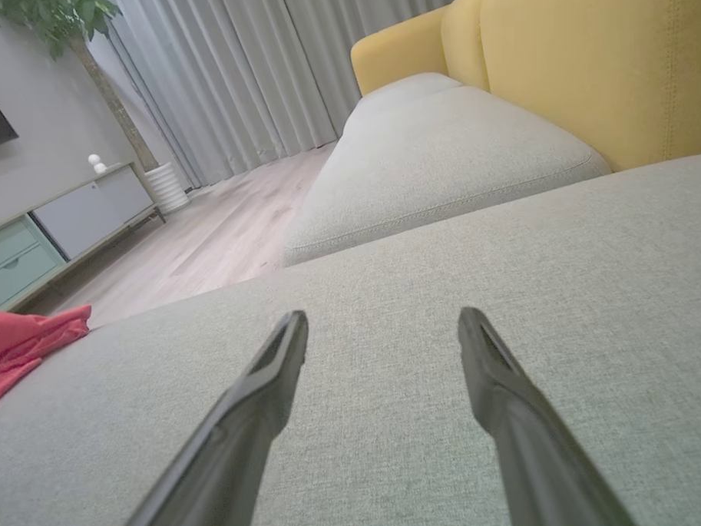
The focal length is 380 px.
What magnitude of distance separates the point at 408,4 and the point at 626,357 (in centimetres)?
370.9

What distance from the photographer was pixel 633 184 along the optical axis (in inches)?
13.79

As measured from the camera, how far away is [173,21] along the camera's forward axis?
3438 millimetres

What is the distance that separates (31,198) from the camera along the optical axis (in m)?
2.487

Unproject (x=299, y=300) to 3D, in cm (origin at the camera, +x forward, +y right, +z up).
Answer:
(35.9, -4.7, -3.6)

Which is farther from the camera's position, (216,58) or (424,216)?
(216,58)

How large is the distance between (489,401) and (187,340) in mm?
351

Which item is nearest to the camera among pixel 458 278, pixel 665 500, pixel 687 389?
pixel 665 500

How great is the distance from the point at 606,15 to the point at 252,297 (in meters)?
0.610

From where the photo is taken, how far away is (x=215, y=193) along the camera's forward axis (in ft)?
11.176

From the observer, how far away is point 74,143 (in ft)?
9.592

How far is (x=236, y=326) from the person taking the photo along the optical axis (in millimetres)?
359

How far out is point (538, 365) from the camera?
19.9cm

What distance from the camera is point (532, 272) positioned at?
0.271m

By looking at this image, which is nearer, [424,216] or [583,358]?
[583,358]

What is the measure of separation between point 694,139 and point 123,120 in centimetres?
371.9

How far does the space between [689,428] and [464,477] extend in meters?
0.101

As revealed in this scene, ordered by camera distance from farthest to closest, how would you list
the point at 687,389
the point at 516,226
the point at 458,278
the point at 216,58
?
the point at 216,58 → the point at 516,226 → the point at 458,278 → the point at 687,389

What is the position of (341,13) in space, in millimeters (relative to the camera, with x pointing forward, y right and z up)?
(3266, -70, 2062)

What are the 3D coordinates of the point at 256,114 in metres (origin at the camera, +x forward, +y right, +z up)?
(3.737, -0.882, 1.397)

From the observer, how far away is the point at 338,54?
341.1 centimetres

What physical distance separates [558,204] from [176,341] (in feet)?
1.310

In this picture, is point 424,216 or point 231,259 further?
point 231,259
